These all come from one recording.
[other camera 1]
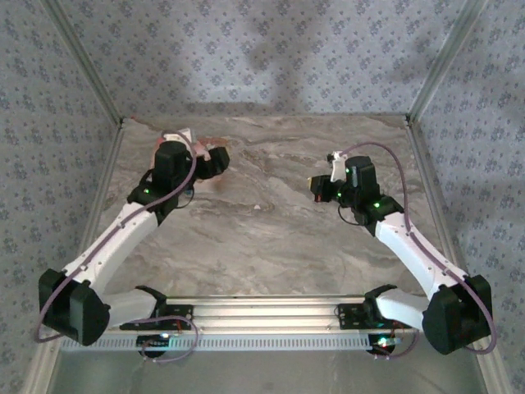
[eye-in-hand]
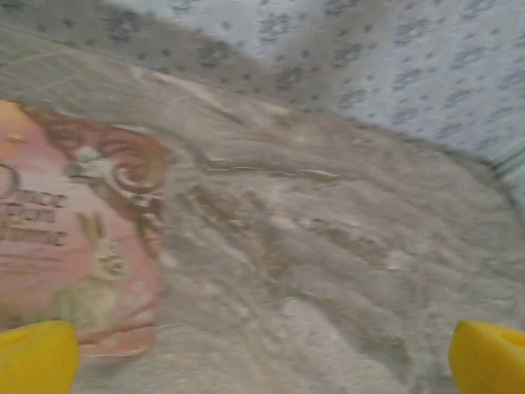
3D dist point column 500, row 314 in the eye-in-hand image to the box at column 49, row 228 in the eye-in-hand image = 23.3 in
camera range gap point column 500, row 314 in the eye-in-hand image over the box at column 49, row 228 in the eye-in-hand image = 12.0 in
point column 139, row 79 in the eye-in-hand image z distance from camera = 18.4 in
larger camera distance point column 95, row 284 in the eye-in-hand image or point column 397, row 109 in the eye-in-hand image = Point column 397, row 109 in the eye-in-hand image
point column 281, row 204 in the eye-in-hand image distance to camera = 18.4 in
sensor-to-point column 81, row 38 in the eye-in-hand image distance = 18.0 in
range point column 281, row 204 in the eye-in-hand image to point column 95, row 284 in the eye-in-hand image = 10.4 in
